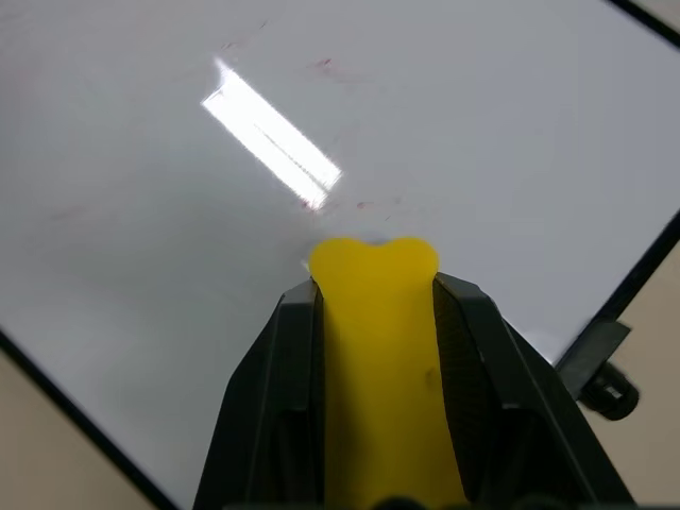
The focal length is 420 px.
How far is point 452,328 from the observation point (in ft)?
0.267

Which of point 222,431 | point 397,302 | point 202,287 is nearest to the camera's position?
point 222,431

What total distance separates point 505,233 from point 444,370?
0.177 ft

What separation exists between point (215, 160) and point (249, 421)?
0.087 metres

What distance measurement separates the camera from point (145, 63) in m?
0.132

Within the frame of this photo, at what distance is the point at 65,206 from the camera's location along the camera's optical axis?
0.408 feet

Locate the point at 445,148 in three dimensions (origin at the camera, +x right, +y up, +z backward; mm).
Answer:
(34, 33, -128)

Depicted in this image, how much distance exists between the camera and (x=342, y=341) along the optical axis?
0.303 feet

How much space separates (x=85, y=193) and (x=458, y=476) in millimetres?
125

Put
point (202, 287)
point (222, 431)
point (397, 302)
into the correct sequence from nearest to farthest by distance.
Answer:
point (222, 431)
point (397, 302)
point (202, 287)

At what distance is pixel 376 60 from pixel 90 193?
97mm

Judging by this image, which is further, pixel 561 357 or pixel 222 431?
pixel 561 357

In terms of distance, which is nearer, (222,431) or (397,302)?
(222,431)

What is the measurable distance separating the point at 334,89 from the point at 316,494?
111 millimetres

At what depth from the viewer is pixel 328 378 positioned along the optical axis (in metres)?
0.090

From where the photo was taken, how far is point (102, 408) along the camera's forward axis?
111mm

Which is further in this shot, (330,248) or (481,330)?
(330,248)

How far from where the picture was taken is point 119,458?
0.356ft

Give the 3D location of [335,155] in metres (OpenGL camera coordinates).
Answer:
(0.000, 0.030, -0.128)

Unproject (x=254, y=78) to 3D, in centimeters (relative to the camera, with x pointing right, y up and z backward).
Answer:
(-2.5, 5.6, -13.1)

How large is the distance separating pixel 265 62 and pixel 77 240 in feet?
0.259

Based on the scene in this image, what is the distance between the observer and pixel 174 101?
13.0cm

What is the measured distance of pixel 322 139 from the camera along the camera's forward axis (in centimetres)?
12.9
